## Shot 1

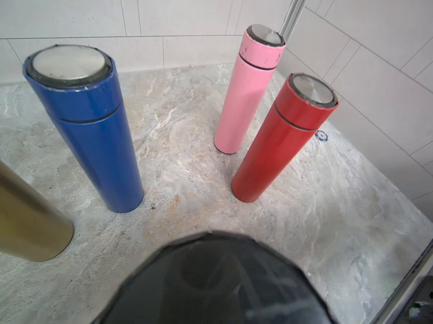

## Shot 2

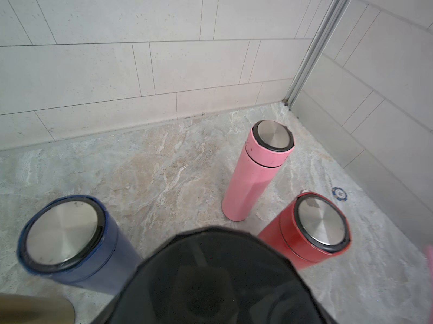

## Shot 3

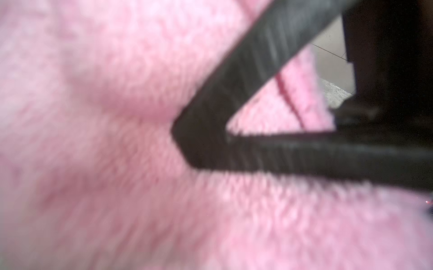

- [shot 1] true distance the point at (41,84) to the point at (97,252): 22.8 cm
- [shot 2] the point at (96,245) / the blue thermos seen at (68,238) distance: 2.1 cm
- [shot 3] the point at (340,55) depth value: 47.9 cm
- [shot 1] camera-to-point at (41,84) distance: 13.1 cm
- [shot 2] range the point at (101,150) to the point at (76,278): 37.5 cm
